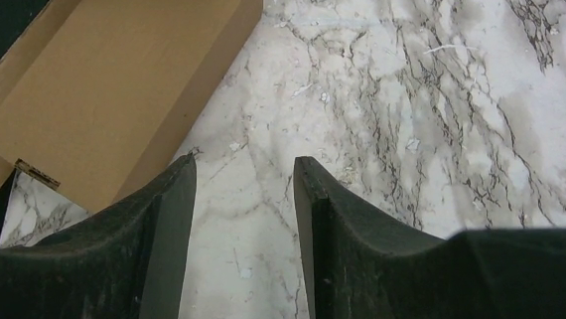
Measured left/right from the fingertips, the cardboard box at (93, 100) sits four inches left.
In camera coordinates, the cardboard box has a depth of nine inches.
